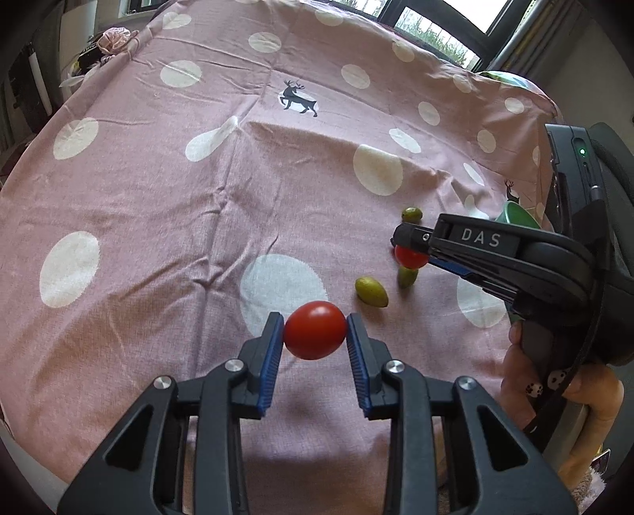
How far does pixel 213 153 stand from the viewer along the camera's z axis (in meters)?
0.19

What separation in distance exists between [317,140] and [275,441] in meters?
0.26

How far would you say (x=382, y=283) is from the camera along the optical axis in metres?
0.20

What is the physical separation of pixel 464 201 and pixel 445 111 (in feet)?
1.13

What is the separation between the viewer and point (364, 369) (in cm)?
7.9

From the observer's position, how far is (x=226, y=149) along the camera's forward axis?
18.4cm

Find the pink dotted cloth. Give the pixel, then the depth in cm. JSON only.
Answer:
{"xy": [198, 198], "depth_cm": 15.6}

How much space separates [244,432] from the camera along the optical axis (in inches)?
3.71

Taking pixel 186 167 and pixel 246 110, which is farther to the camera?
pixel 246 110

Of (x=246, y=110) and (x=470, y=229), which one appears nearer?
(x=470, y=229)

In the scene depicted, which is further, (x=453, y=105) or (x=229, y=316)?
(x=453, y=105)

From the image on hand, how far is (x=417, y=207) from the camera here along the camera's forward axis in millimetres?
271

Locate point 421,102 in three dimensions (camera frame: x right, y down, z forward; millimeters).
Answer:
(246, -374, 452)

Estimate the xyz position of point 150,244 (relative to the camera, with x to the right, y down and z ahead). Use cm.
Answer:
(-11.5, -1.0, 13.9)

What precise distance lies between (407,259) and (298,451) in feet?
0.48

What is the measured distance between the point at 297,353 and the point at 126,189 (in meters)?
0.20

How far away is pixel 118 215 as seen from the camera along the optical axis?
0.15 metres

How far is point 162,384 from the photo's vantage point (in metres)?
0.06

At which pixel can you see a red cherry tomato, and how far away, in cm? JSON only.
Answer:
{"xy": [315, 331], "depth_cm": 10.7}
